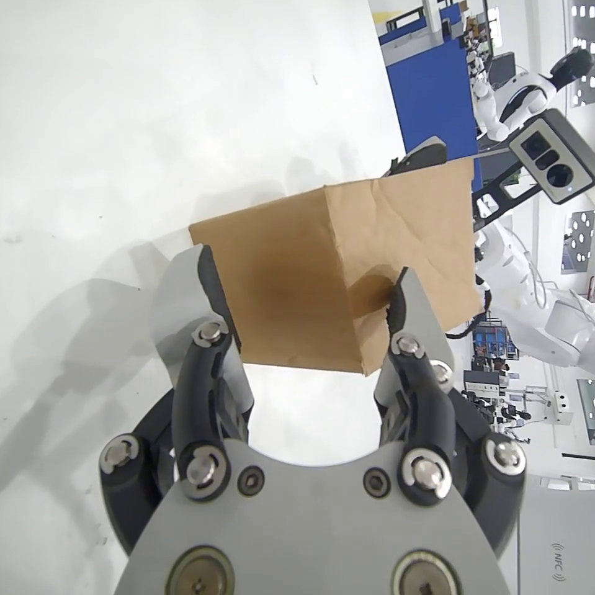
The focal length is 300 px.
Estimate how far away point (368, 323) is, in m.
0.115
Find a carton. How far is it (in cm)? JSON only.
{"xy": [322, 275], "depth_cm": 11.0}
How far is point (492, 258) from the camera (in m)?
0.374
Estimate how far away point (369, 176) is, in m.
0.386
